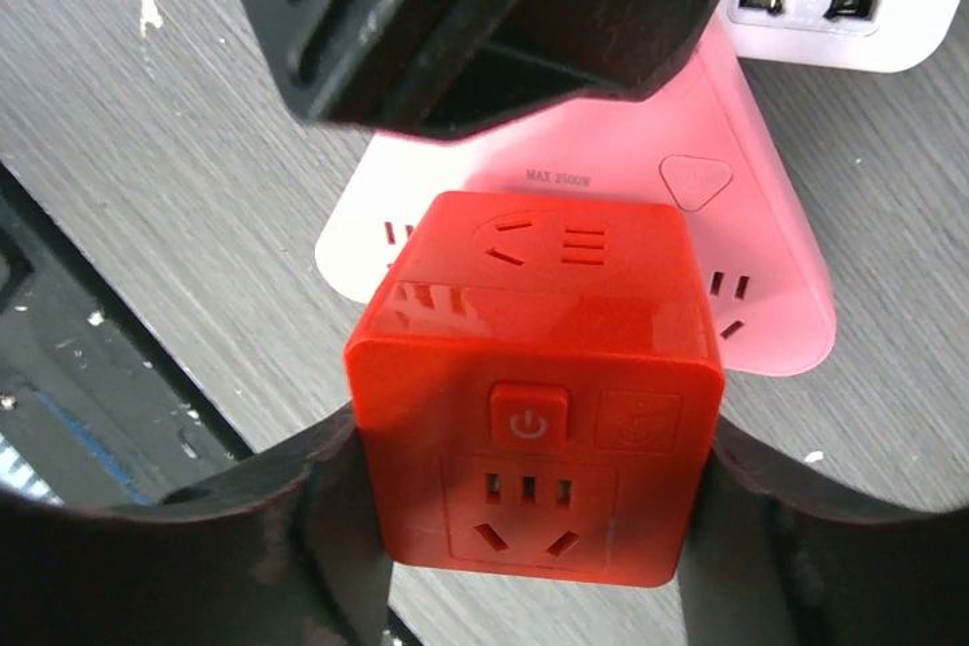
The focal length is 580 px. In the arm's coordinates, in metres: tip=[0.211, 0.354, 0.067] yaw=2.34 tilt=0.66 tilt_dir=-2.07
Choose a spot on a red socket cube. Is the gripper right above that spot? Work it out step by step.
Red socket cube: pixel (540, 392)
Where the gripper would land: (577, 333)
Offset right in the picture: about 0.014 m, ignoring height (the point only appears left of the landing spot because of the viewpoint)
Offset up in the picture: about 0.022 m, ignoring height (the point only appears below the landing spot because of the viewpoint)
Picture right, in the arm's axes = (cos(yaw), sin(yaw)) = (cos(2.34), sin(2.34)) = (-0.696, 0.718)
Picture up, in the arm's axes = (-sin(yaw), cos(yaw)) = (-0.718, -0.696)
Move = offset right * picture right + offset up * picture up = 0.014 * (-0.696, 0.718) + 0.022 * (-0.718, -0.696) = (-0.026, -0.005) m
New position = tip + move = (0.211, 0.354) + (-0.026, -0.005) = (0.185, 0.349) m
Distance to move = sqrt((-0.026)^2 + (-0.005)^2) = 0.026 m
Lined up (within 0.02 m)? 0.026 >= 0.02, so no
